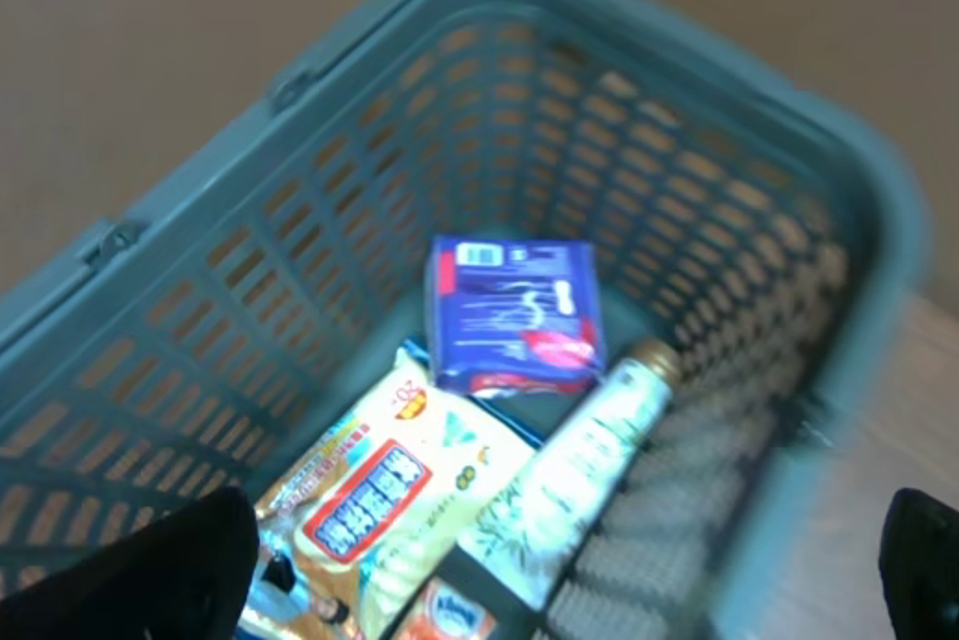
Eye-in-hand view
1. For the TCP to reach the basket near (854, 167), what translation is needed in the TCP frame?
A. left by 0.154 m, then up by 0.000 m, then forward by 0.242 m
B. right by 0.154 m, then up by 0.000 m, then forward by 0.242 m
B. right by 0.154 m, then up by 0.000 m, then forward by 0.242 m
